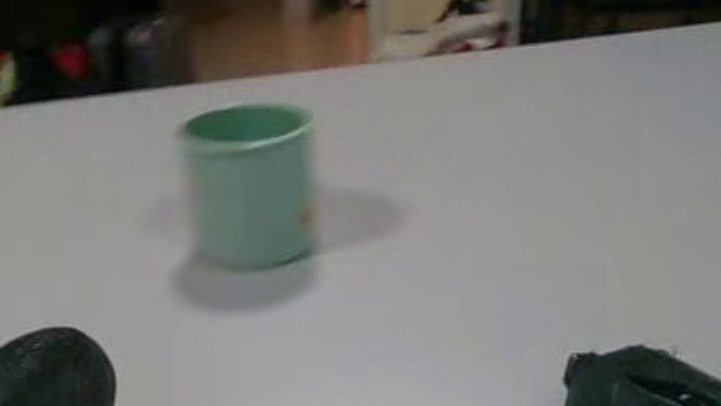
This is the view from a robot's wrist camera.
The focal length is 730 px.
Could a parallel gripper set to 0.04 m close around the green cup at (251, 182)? Nope
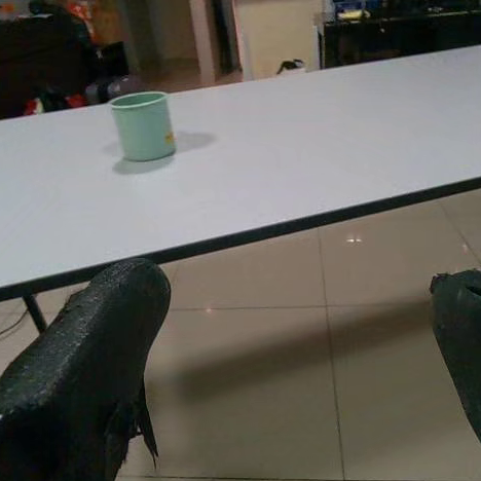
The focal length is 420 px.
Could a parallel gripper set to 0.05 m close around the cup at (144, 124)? Nope
